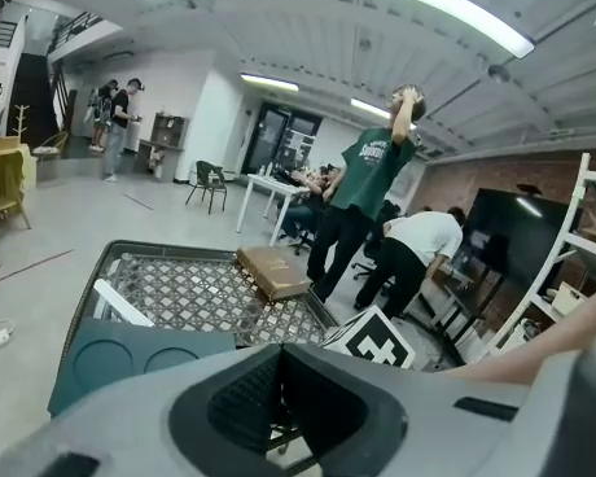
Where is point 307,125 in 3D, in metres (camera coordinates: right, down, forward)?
(0.288, -2.932, 4.709)

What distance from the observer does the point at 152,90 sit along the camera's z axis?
295.5cm

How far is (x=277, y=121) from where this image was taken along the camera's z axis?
5.081m

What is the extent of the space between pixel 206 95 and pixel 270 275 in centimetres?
420.7

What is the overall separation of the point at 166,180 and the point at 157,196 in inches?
40.09

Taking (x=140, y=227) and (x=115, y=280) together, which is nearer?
(x=115, y=280)

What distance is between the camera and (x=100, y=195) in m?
1.839

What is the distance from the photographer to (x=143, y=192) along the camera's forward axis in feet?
7.999

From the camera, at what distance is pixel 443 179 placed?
3.574 metres

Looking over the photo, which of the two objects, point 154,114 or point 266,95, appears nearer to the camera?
point 154,114

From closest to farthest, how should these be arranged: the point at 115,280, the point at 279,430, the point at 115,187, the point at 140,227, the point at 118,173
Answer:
the point at 279,430
the point at 115,280
the point at 140,227
the point at 115,187
the point at 118,173

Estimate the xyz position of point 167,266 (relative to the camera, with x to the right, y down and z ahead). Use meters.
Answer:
(-0.360, 0.075, 0.470)

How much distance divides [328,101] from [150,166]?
153.81 inches

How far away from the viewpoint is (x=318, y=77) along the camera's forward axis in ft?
10.472

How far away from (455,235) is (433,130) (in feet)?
9.919

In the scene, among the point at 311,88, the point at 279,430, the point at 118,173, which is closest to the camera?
the point at 279,430

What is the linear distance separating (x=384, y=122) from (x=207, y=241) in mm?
4202

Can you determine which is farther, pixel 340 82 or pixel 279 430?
pixel 340 82

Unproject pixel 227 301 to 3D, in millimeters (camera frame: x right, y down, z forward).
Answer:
(-178, 160, 460)

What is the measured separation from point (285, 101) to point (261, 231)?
3770 millimetres

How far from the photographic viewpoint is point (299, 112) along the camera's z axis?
465.8 centimetres

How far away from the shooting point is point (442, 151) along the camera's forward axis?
372.8cm

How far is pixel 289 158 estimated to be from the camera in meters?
5.004
